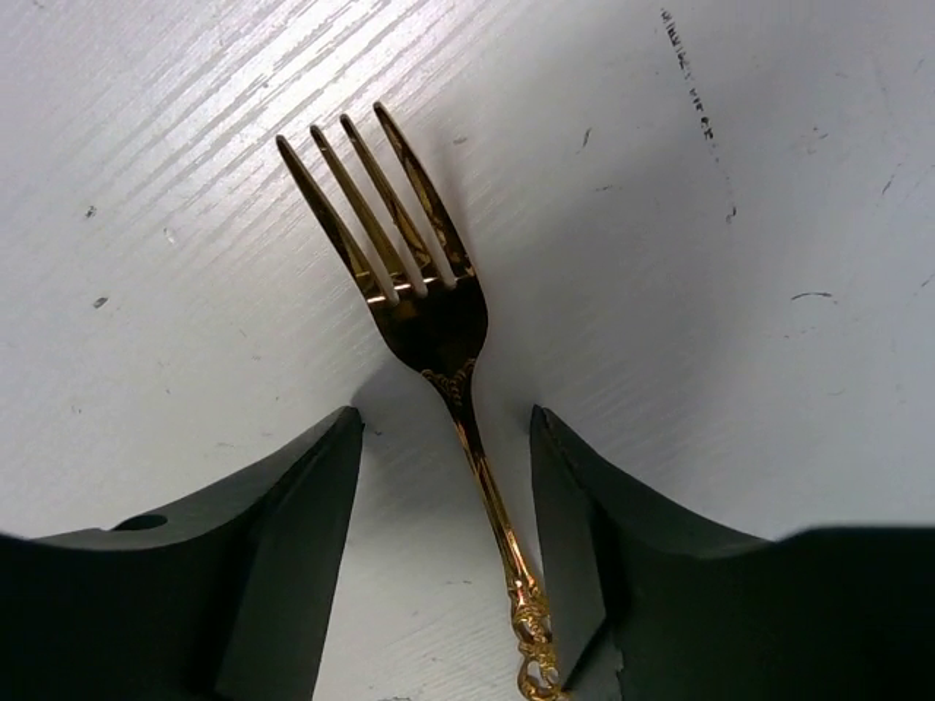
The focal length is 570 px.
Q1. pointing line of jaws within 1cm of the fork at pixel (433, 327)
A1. No.

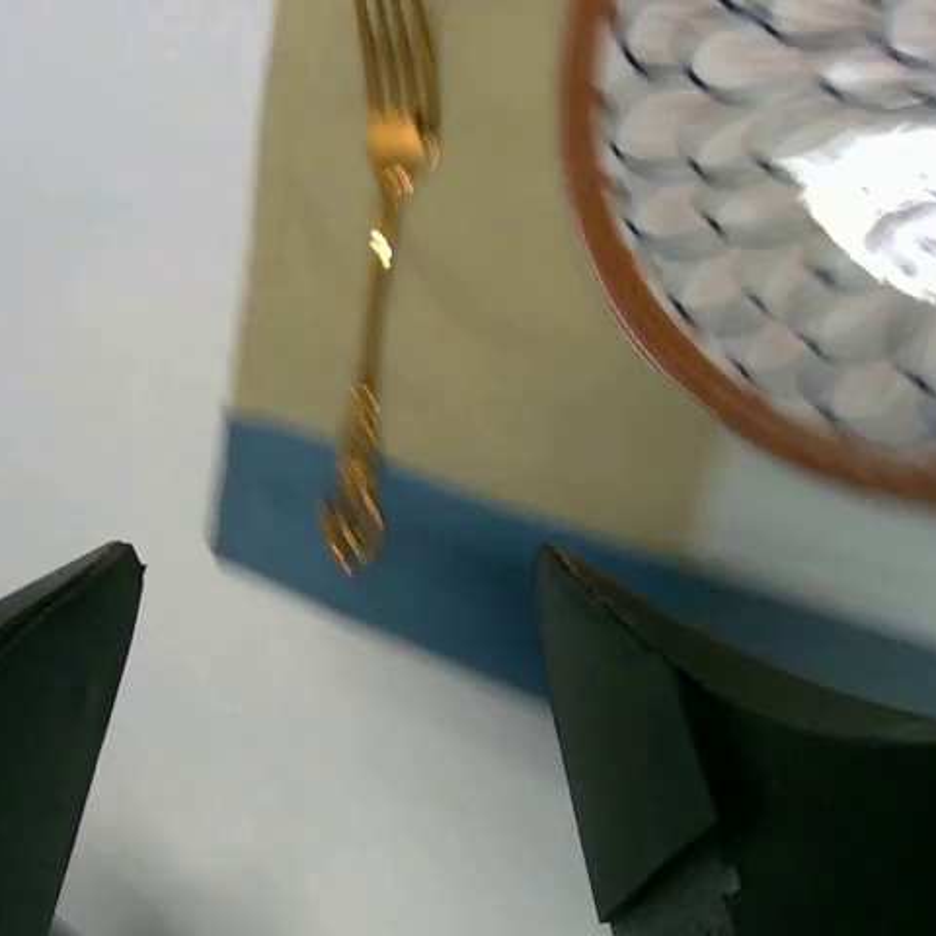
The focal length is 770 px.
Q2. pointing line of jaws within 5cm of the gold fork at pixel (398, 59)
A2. Yes.

